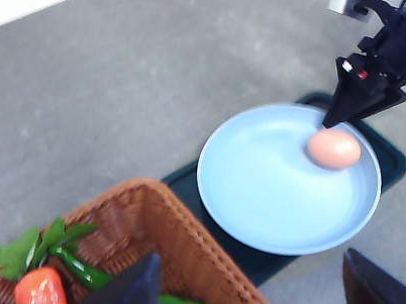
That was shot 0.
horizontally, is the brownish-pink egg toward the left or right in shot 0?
right
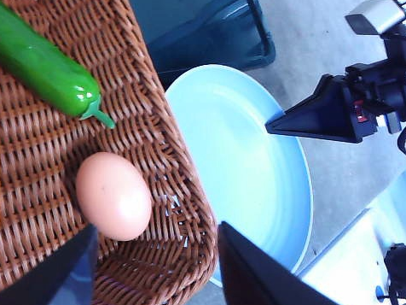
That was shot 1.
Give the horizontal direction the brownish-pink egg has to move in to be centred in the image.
right
